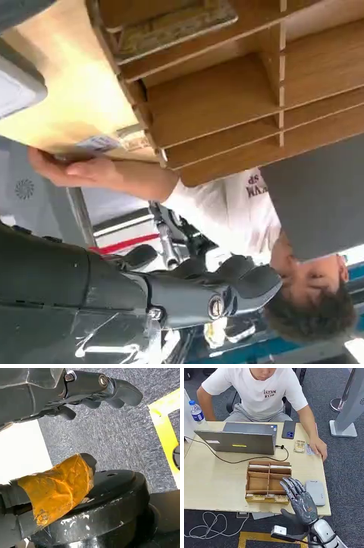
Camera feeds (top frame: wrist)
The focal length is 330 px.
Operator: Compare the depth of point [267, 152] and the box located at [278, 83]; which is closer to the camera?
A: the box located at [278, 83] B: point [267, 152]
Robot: A: the box located at [278, 83]
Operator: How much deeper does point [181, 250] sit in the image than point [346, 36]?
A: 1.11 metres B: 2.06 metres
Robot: B: 2.06 metres
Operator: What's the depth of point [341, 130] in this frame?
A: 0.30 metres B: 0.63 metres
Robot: A: 0.30 metres
